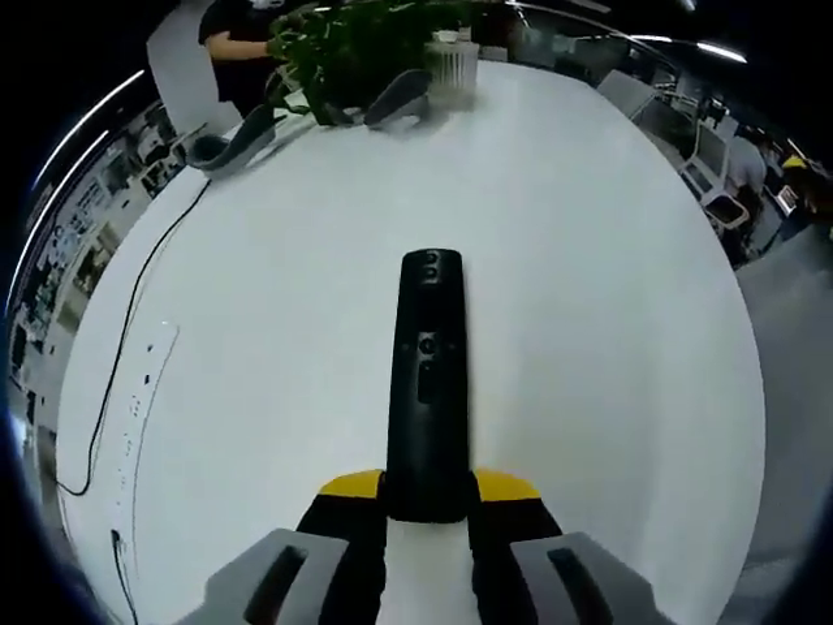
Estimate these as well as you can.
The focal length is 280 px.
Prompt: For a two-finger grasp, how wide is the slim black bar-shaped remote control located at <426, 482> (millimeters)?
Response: around 35 mm

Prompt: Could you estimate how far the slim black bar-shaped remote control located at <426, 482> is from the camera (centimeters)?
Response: around 10.2 cm

